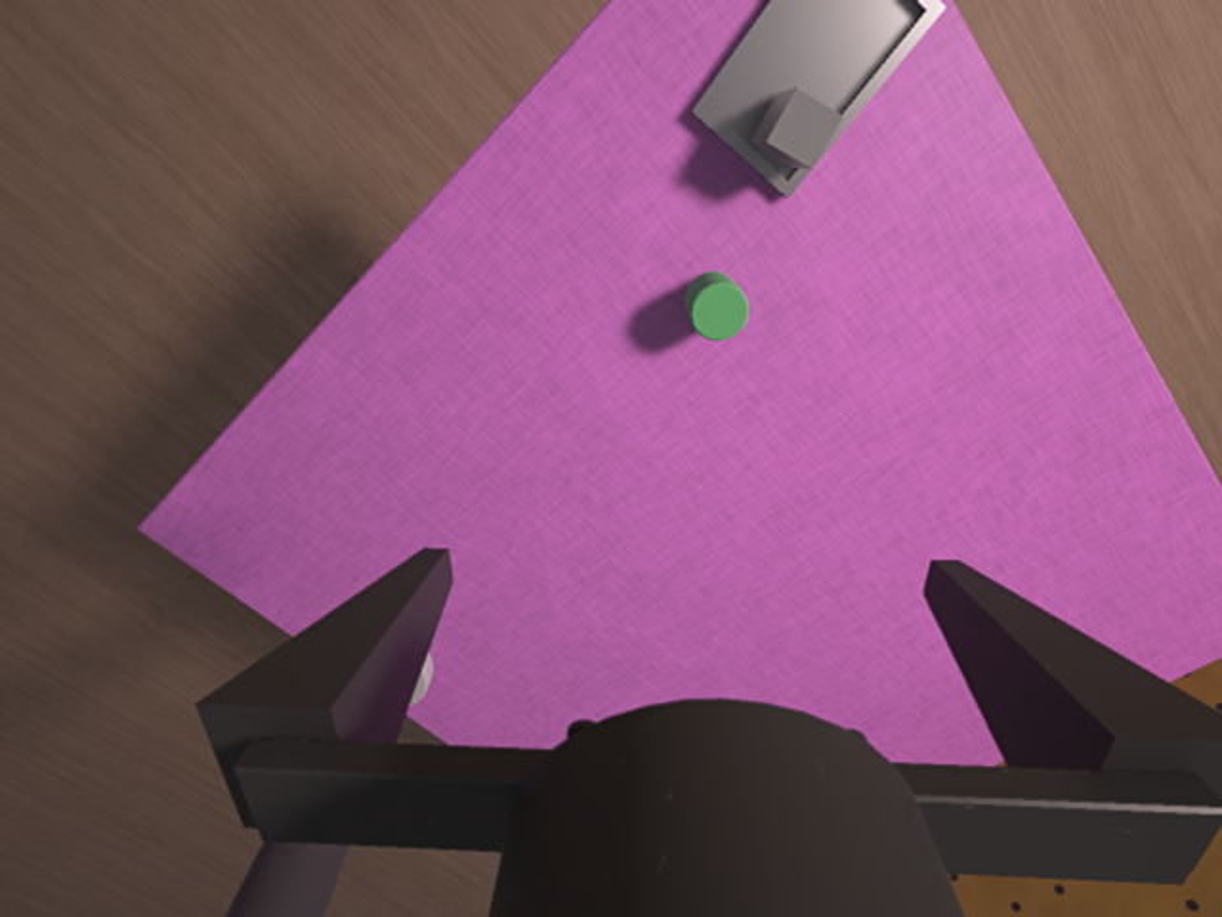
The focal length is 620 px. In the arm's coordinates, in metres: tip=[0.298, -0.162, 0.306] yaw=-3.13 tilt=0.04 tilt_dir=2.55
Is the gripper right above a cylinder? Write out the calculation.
Cylinder: pixel (716, 306)
Spot straight below the gripper: (643, 282)
Offset right in the image ≈ 0.048 m
Offset up in the image ≈ -0.008 m
Image right, in the arm's axes = (cos(yaw), sin(yaw)) = (cos(-3.13), sin(-3.13)) = (-1.000, -0.012)
Image up, in the arm's axes = (-sin(yaw), cos(yaw)) = (0.012, -1.000)
Move = offset right * image right + offset up * image up = 0.048 * (-1.000, -0.012) + (-0.008) * (0.012, -1.000) = (-0.048, 0.007) m
New position = tip + move = (0.298, -0.162) + (-0.048, 0.007) = (0.250, -0.155) m
Distance to move = sqrt((-0.048)^2 + 0.007^2) = 0.049 m
Lined up (within 0.02 m)? 0.049 >= 0.02, so no
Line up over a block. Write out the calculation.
Block: pixel (797, 128)
Spot straight below the gripper: (643, 282)
Offset right in the image ≈ 0.086 m
Offset up in the image ≈ 0.096 m
Image right, in the arm's axes = (cos(yaw), sin(yaw)) = (cos(-3.13), sin(-3.13)) = (-1.000, -0.012)
Image up, in the arm's axes = (-sin(yaw), cos(yaw)) = (0.012, -1.000)
Move = offset right * image right + offset up * image up = 0.086 * (-1.000, -0.012) + 0.096 * (0.012, -1.000) = (-0.085, -0.097) m
New position = tip + move = (0.298, -0.162) + (-0.085, -0.097) = (0.213, -0.259) m
Distance to move = sqrt((-0.085)^2 + (-0.097)^2) = 0.129 m
Lined up before moving (within 0.02 m)? 0.129 >= 0.02, so no
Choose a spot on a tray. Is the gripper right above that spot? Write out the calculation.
Tray: pixel (814, 60)
Spot straight below the gripper: (643, 282)
Offset right in the image ≈ 0.105 m
Offset up in the image ≈ 0.135 m
Image right, in the arm's axes = (cos(yaw), sin(yaw)) = (cos(-3.13), sin(-3.13)) = (-1.000, -0.012)
Image up, in the arm's axes = (-sin(yaw), cos(yaw)) = (0.012, -1.000)
Move = offset right * image right + offset up * image up = 0.105 * (-1.000, -0.012) + 0.135 * (0.012, -1.000) = (-0.103, -0.136) m
New position = tip + move = (0.298, -0.162) + (-0.103, -0.136) = (0.195, -0.298) m
Distance to move = sqrt((-0.103)^2 + (-0.136)^2) = 0.171 m
Lined up (within 0.02 m)? 0.171 >= 0.02, so no
